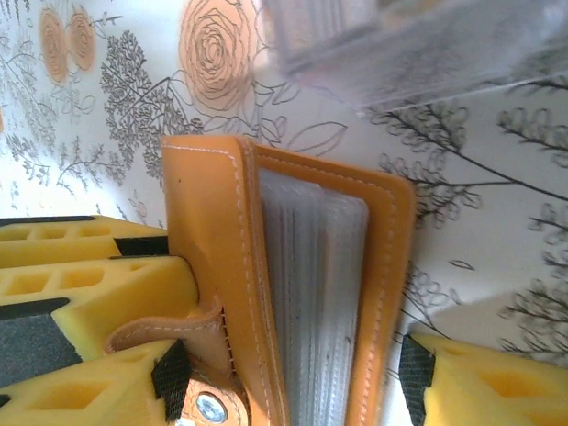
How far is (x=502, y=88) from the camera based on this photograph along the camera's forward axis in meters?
0.066

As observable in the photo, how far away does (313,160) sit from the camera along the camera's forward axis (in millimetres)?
93

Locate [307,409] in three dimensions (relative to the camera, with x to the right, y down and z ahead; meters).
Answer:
(0.007, 0.054, 0.098)

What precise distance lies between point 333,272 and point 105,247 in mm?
78

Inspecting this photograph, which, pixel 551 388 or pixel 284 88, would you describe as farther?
pixel 284 88

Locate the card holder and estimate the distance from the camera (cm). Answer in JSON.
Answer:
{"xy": [215, 269], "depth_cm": 9.0}

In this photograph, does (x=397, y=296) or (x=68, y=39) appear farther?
(x=68, y=39)

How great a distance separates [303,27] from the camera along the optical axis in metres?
0.092

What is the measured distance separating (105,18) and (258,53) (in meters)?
0.099

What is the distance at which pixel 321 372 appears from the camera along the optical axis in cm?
9.5

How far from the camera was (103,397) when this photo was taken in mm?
61

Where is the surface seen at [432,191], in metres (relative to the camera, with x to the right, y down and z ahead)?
(0.033, -0.005, 0.079)

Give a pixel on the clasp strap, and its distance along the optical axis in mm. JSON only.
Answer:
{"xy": [191, 341], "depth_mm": 91}

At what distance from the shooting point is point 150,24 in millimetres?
137

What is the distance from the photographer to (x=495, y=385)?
7.1cm

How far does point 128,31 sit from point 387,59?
0.119m

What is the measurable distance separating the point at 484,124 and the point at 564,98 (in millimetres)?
13

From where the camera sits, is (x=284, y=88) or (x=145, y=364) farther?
(x=284, y=88)

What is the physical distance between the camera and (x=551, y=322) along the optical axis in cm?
6.9
